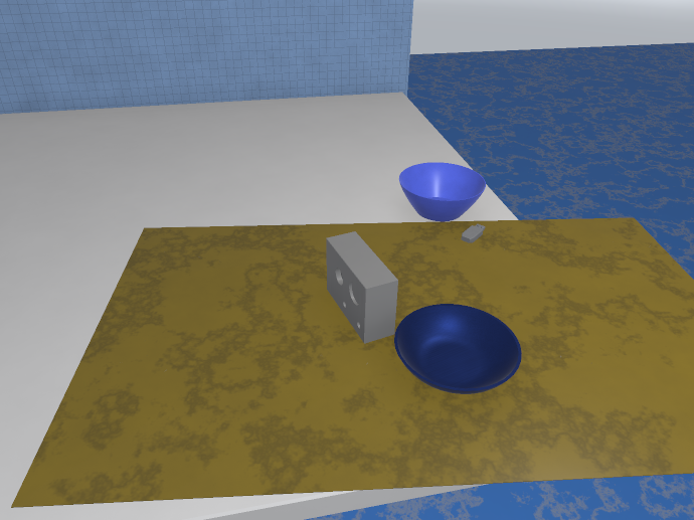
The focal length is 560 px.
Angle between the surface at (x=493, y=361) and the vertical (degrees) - 57°
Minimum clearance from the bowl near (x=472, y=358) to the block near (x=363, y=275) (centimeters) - 1.2 cm
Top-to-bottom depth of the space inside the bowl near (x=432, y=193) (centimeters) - 4.6 cm
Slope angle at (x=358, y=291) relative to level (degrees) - 87°
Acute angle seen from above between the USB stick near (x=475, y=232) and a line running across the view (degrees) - 51°
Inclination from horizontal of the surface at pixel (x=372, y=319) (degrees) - 90°
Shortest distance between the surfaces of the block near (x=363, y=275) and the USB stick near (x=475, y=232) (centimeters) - 17.2 cm
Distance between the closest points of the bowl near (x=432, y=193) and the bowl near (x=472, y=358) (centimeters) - 19.7 cm
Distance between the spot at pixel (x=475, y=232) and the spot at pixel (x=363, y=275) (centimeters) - 24.9 cm
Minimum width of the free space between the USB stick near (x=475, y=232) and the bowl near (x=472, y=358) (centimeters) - 17.2 cm
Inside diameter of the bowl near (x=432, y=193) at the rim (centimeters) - 12.1 cm
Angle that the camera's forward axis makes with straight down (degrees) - 56°
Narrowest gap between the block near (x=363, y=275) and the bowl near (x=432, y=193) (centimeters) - 15.8 cm
